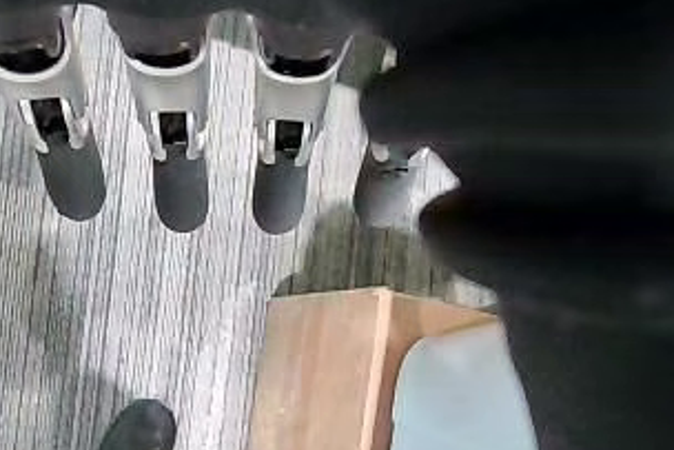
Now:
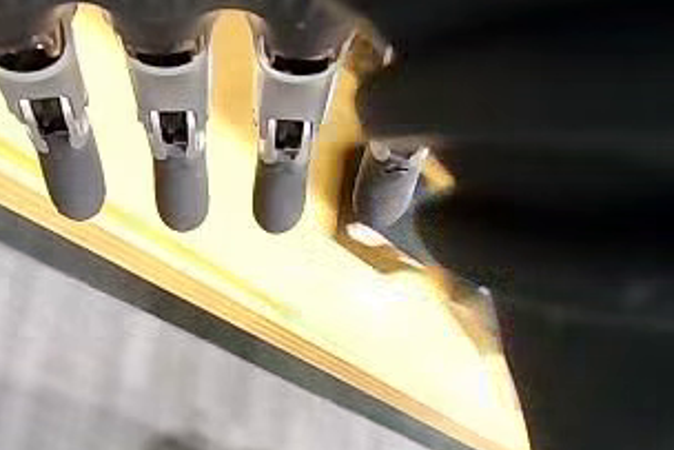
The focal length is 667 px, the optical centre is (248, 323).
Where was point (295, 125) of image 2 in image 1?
on the gripper
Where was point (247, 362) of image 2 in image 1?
hidden
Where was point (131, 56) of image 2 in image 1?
on the gripper
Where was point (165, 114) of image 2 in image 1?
on the gripper
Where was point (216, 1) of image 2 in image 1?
on the gripper
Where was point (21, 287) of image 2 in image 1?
hidden
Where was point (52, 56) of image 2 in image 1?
on the gripper
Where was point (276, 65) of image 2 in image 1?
on the gripper
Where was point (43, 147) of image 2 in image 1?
on the gripper
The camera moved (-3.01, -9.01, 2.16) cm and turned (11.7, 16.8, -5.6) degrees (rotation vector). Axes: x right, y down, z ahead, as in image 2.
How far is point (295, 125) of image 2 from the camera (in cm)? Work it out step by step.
Match in image 1: it moves with the camera, so can't triangulate
Estimated depth ≈ 14.9 cm
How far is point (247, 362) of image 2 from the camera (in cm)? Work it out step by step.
Match in image 1: hidden, so can't triangulate
Estimated depth ≈ 79.7 cm
